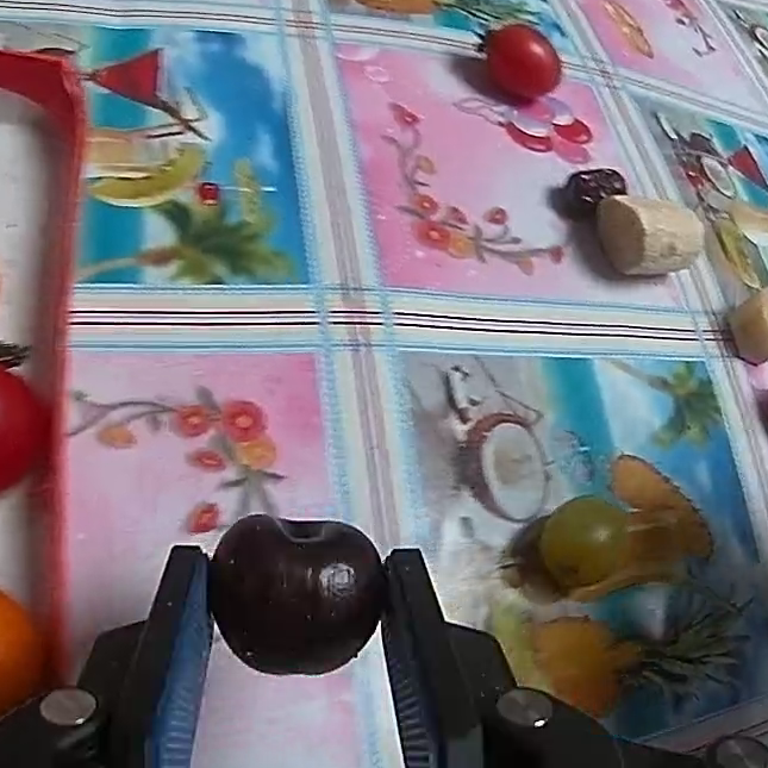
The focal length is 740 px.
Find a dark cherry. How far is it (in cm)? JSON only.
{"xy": [298, 593], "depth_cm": 10.9}
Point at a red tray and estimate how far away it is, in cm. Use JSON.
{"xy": [68, 238], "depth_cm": 18.0}
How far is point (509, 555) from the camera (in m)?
0.20
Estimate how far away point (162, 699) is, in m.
0.08
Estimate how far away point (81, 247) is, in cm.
21.2
